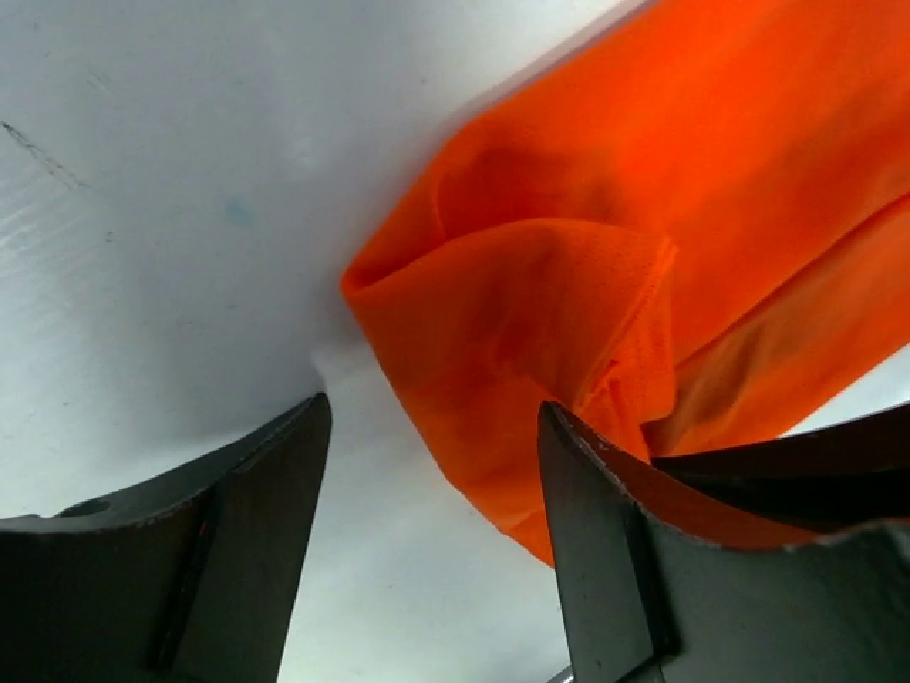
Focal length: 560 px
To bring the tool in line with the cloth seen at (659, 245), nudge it right.
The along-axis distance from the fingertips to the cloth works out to 19 millimetres.
